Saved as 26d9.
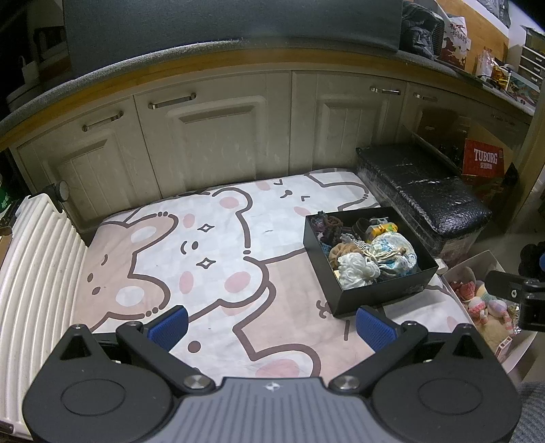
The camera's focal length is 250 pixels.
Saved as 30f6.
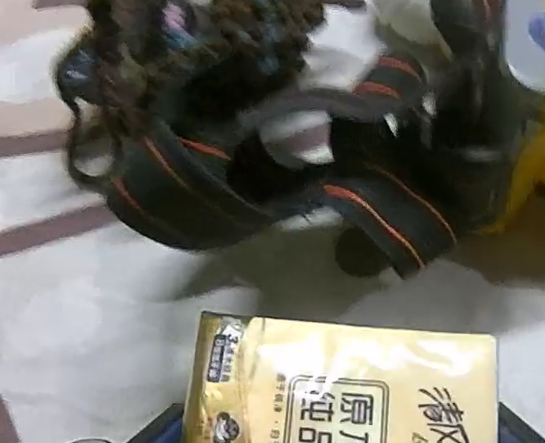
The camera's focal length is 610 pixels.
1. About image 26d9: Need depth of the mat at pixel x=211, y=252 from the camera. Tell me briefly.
It's roughly 48.9cm from the lens.
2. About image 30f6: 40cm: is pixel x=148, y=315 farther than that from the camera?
no
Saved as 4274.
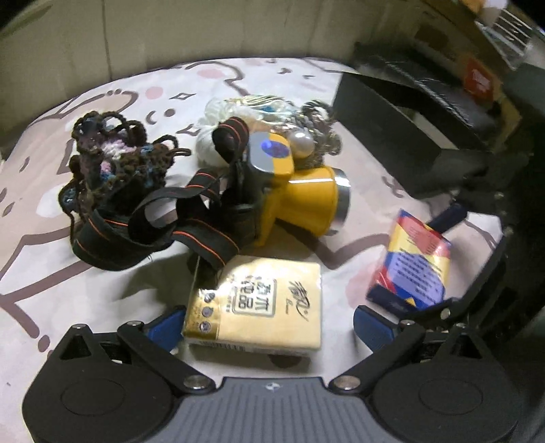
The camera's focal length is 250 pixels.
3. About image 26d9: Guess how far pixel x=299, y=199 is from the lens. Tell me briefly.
Estimated at 60.5cm.
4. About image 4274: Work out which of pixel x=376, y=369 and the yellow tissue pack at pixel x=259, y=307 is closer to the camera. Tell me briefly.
Pixel x=376, y=369.
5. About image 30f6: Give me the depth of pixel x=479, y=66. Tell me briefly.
Roughly 14.2cm.
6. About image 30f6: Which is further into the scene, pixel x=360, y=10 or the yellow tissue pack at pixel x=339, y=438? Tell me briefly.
Pixel x=360, y=10 is the farther one.
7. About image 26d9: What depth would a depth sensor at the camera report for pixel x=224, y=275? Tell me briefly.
Maybe 45.0cm.
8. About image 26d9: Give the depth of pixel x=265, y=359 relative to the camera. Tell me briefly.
The camera is 33.9cm from pixel x=265, y=359.
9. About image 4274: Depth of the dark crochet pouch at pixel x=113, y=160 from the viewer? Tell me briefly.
14.2cm or so.
